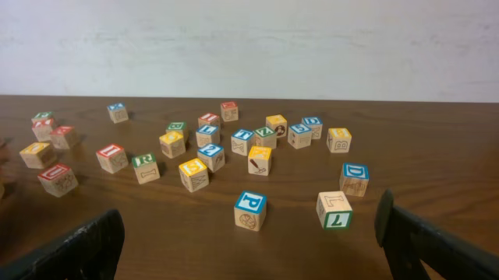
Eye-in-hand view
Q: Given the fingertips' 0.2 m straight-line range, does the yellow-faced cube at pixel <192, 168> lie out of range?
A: Yes.
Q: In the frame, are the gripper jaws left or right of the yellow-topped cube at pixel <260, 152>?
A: Left.
